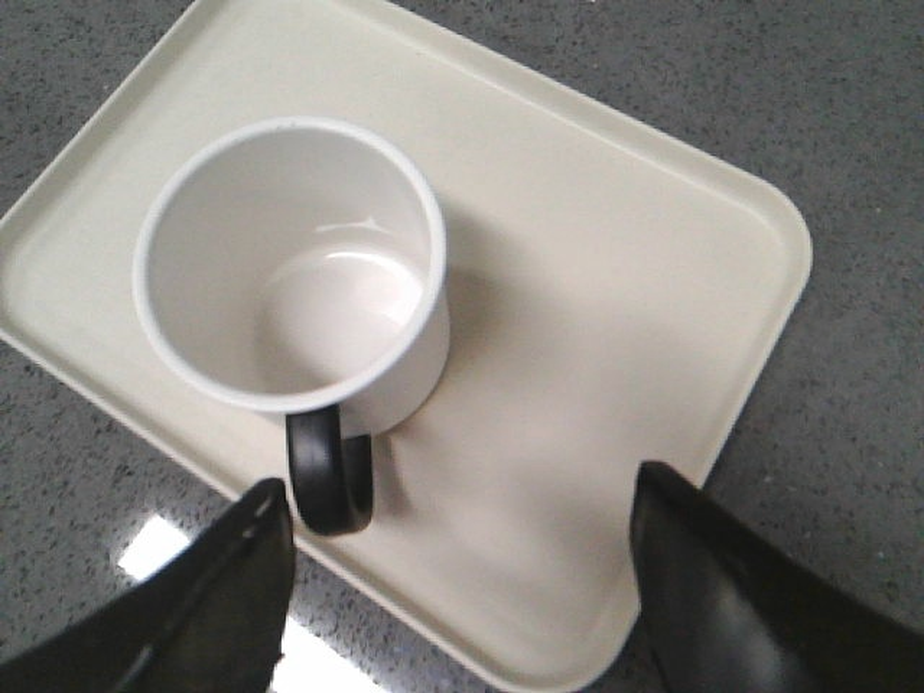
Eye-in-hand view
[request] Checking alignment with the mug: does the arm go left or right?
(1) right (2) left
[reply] (2)
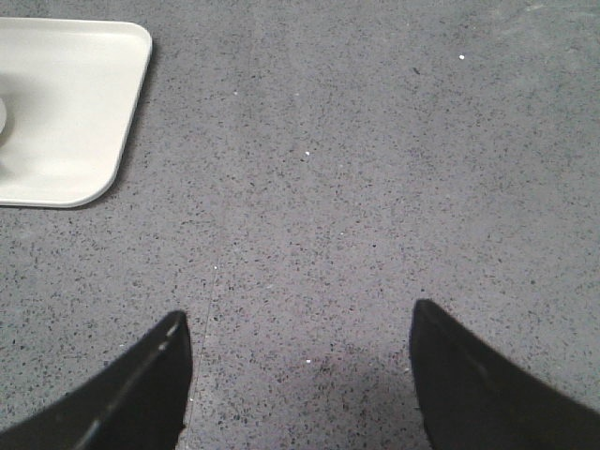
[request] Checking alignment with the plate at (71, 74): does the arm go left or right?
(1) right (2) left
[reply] (2)
